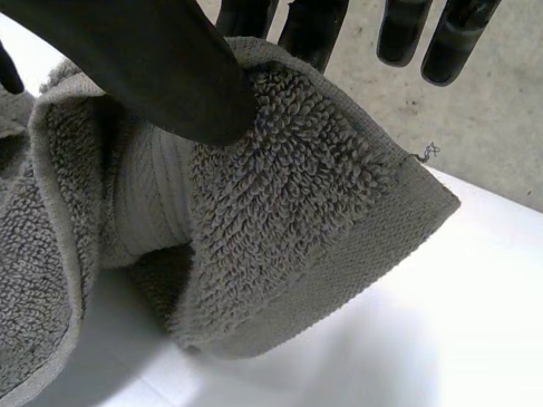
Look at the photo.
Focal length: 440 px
20 cm — is the spot at (513, 341) closer than that to the camera? True or false?
=> False.
21 cm — is the spot at (290, 360) closer than that to the camera? True or false?
=> False.
10 cm — is the spot at (201, 394) closer than that to the camera? True or false?
=> False.
90 cm — is the spot at (507, 328) closer than that to the camera? True or false?
=> True.
55 cm — is the spot at (142, 310) closer than that to the camera? True or false?
=> True.
100 cm — is the spot at (399, 112) closer than that to the camera? True or false?
=> True.
